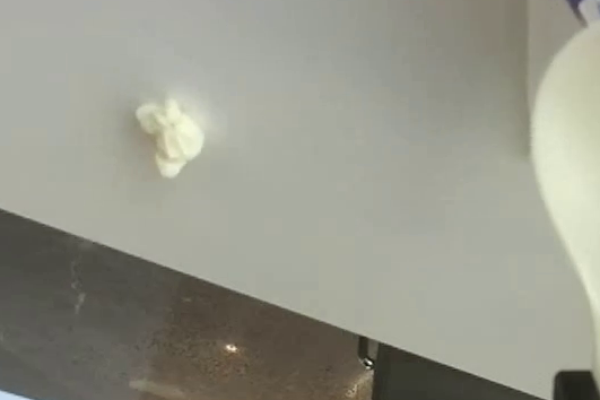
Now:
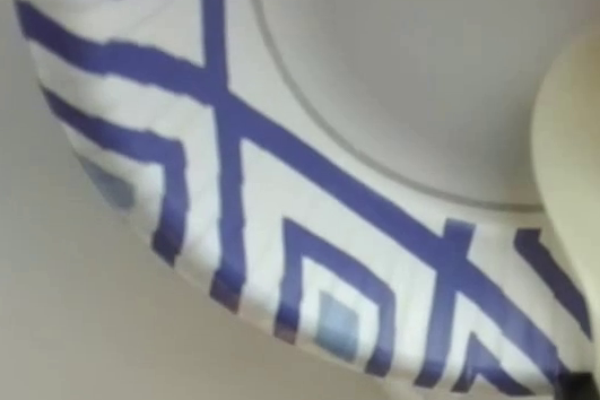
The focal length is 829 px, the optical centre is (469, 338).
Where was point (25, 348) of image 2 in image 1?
out of view
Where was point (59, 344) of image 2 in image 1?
out of view
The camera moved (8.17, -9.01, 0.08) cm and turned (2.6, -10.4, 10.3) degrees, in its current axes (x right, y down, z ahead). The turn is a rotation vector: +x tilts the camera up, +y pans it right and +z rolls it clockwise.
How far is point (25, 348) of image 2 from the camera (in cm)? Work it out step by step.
In image 1: out of view, so can't triangulate
Depth ~ 22.9 cm
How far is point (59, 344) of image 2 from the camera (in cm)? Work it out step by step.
In image 1: out of view, so can't triangulate
Depth ~ 22.8 cm
